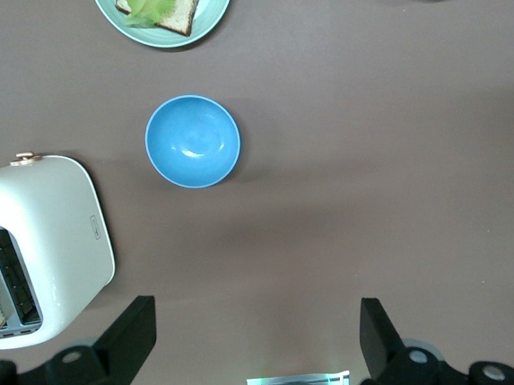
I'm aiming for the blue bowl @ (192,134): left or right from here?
Should be left.
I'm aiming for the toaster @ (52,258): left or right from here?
Should be left.
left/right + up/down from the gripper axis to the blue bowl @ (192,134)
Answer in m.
Move the gripper 0.129 m to the left and 0.090 m up.
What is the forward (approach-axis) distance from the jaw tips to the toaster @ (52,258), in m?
Looks like 0.255 m.
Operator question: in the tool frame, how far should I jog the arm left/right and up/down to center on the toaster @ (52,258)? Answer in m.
To center the toaster @ (52,258) on the tool axis, the gripper moves 0.272 m to the left and 0.066 m down.
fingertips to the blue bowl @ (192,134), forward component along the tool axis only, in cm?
About 38.4 cm along the axis.
